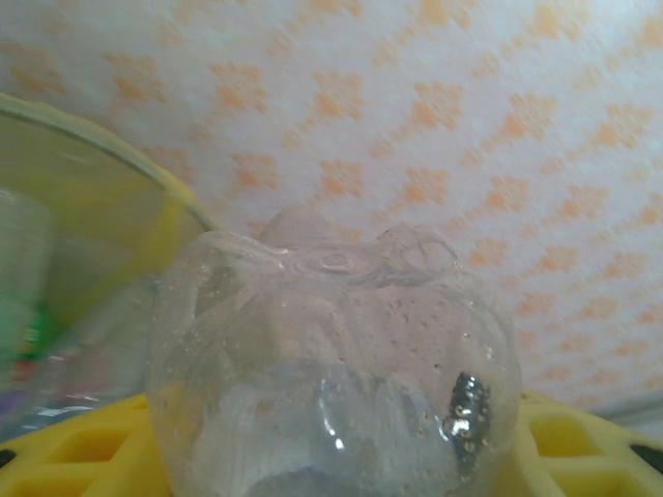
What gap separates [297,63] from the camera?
1.201 ft

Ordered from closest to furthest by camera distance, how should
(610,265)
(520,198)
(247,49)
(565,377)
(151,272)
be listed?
(151,272) < (247,49) < (520,198) < (610,265) < (565,377)

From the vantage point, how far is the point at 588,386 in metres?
0.760

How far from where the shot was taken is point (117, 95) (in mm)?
389

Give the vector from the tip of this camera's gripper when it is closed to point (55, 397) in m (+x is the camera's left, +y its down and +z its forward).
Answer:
(0.123, 0.032, 0.088)

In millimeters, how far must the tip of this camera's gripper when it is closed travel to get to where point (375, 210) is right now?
401

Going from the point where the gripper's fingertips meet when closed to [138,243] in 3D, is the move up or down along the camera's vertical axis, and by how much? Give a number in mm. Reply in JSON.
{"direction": "up", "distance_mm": 38}

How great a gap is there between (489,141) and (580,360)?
0.496m

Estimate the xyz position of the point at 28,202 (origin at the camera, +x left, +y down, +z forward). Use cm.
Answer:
(17.6, -2.8, 23.9)

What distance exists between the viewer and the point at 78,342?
0.647 feet

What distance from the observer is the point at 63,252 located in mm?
268

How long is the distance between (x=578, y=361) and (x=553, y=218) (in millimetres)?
358

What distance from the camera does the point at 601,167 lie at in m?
0.433

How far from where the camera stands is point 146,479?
2.51 inches

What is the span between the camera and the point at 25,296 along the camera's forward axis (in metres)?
0.208

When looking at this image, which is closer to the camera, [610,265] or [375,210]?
[375,210]

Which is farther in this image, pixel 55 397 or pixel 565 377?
pixel 565 377

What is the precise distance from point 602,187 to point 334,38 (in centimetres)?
33.8

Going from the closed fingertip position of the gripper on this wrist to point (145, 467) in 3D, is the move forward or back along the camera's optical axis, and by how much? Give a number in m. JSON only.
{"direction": "back", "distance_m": 0.030}

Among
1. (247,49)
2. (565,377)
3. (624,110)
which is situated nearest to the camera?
(247,49)

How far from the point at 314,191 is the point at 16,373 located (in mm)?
330

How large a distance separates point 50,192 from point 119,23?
0.192 m

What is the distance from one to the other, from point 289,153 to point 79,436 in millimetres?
385

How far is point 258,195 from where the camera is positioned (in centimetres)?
46.9

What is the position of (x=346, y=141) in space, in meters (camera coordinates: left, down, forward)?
(-0.021, -0.111, 0.419)

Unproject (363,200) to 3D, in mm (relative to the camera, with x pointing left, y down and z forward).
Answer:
(-42, -57, 472)

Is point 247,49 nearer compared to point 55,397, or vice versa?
point 55,397
